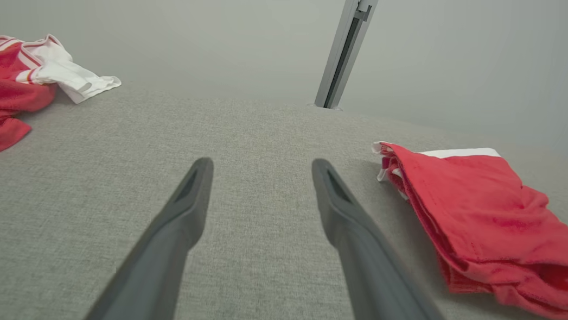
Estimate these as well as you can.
In three-dimensional space, how far apart are point [43, 93] and point [181, 5]? Use centimeters. Number only. 41.4
Okay, point [181, 5] versus point [200, 123]: which one's closer to the camera? point [200, 123]
Say the depth of point [346, 131]. Use centimeters. Number only. 36.4
